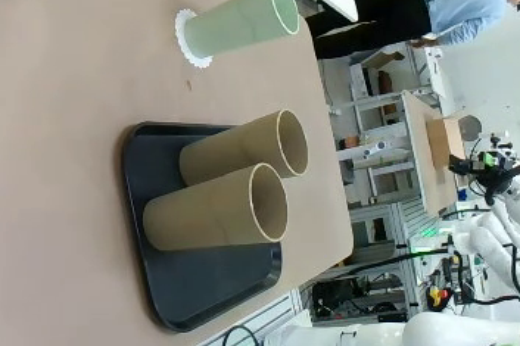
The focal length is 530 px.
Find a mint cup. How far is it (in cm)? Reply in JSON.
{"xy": [262, 15], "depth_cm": 69.4}
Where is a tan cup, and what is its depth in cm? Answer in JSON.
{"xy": [236, 208], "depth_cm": 54.8}
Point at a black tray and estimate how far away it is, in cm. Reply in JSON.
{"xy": [193, 284], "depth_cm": 68.1}
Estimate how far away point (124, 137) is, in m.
0.61
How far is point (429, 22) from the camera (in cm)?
270.0
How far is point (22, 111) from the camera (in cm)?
47.2
